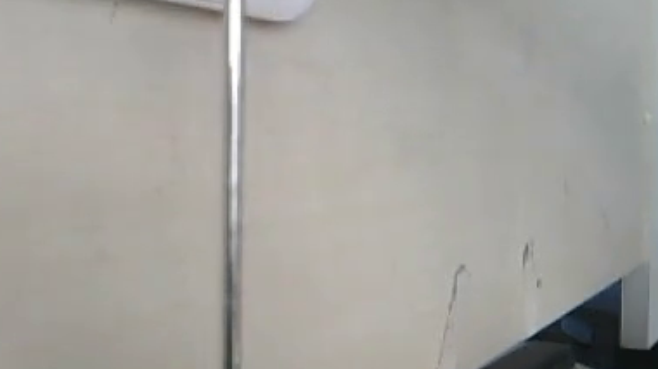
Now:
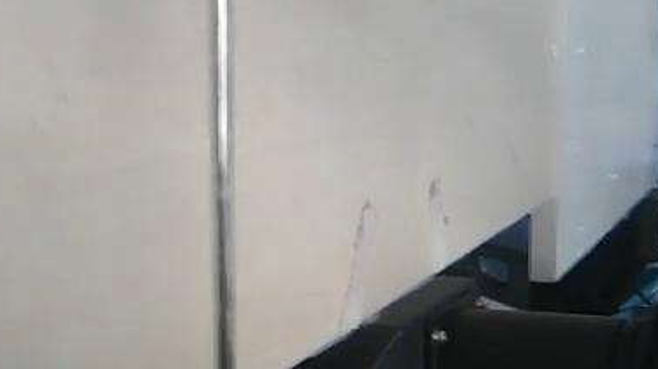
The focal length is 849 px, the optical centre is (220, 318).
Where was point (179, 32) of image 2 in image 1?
[289, 100]
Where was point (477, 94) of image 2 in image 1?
[571, 158]
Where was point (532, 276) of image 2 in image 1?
[623, 342]
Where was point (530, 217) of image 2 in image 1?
[622, 282]
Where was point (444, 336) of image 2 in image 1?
out of view
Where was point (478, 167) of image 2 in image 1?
[571, 231]
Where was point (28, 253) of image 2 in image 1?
[143, 313]
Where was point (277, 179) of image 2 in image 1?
[376, 242]
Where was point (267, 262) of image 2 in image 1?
[363, 324]
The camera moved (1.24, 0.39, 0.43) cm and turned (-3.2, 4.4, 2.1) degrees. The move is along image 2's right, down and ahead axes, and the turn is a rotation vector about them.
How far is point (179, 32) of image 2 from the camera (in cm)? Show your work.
Same point in image 1: (289, 100)
Lens distortion: small
Without the rotation = (289, 100) rotated by (3.2, -4.4, -2.1) degrees = (215, 48)
Parallax in x = 215 - 179 = 36 px
Pixels from centre = 215 - 220 = -5 px
Depth = (focal length * move right - pixels from centre * move ahead) / parallax = (849 * 1.24 - (-5) * 0.43) / 36 = (1052.76 - (-2.15)) / 36 = 1054.91 / 36 = 29.3 cm
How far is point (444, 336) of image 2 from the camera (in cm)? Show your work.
Same point in image 1: out of view, so can't triangulate
Depth ≈ 44.1 cm
